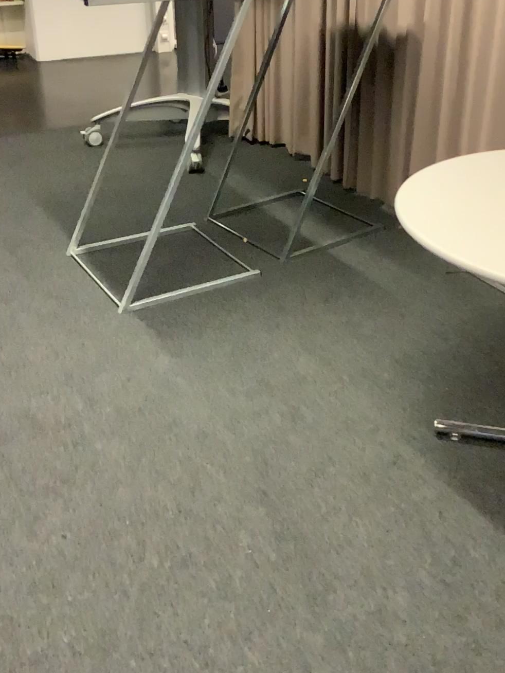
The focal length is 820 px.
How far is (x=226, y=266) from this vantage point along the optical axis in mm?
3305

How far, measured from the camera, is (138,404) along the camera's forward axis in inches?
99.0

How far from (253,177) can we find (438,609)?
2848 millimetres

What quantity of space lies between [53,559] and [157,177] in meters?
2.59

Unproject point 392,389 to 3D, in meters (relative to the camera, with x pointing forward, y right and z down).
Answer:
(2.56, 0.44, 0.17)

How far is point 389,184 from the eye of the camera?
3.83 meters

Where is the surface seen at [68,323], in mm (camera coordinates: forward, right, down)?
(2935, -650, -47)

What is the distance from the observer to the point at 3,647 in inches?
69.8

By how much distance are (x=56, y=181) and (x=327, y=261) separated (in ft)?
5.33

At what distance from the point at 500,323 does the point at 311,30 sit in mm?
2007

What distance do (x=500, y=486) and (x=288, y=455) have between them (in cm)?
57

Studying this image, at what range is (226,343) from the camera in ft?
9.24

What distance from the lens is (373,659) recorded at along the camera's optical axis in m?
1.72

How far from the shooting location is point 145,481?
2.21 metres

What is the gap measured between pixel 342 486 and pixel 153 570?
1.78ft

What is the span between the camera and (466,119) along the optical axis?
3.24 meters

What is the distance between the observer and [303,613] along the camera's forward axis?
5.98 feet

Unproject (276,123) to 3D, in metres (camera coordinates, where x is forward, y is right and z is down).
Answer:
(4.35, 0.13, -1.15)
